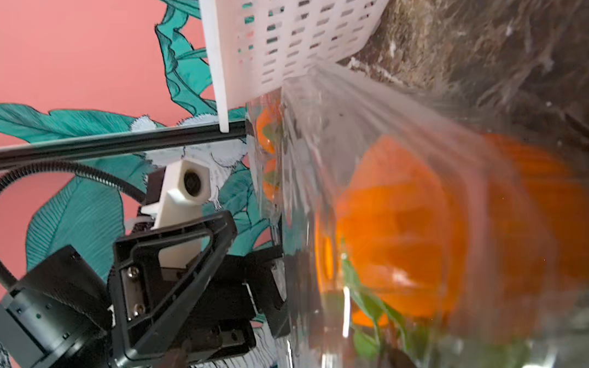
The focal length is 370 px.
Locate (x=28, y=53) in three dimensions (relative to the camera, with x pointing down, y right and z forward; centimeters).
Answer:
(-18.5, -40.3, 52.5)

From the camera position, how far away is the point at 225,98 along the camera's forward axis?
193mm

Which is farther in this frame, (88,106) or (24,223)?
(24,223)

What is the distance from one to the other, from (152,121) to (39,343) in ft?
1.899

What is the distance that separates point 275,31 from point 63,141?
782 mm

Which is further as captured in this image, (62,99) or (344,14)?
(62,99)

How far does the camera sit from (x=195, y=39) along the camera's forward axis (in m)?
0.560

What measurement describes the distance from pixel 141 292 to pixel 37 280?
0.326ft

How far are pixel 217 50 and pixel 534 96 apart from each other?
119mm

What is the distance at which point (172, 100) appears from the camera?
2.319ft

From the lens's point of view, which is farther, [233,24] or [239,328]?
[239,328]

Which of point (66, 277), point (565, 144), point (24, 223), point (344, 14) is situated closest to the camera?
point (565, 144)

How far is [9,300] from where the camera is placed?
241 millimetres

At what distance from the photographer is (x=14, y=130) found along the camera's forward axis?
69.9cm

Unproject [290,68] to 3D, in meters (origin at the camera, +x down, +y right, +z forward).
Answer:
(-0.062, -0.003, 0.207)

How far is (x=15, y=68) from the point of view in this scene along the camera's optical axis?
1.802 feet

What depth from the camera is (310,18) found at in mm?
169

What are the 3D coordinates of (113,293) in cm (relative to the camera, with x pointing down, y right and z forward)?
(5.6, -10.1, 20.4)

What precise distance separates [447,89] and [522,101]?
0.045 m

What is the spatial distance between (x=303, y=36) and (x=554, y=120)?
110 mm

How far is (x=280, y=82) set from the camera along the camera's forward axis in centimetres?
22.1

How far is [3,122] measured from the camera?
669 millimetres

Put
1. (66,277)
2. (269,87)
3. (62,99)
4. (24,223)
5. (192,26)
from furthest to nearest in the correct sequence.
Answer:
1. (24,223)
2. (62,99)
3. (192,26)
4. (66,277)
5. (269,87)
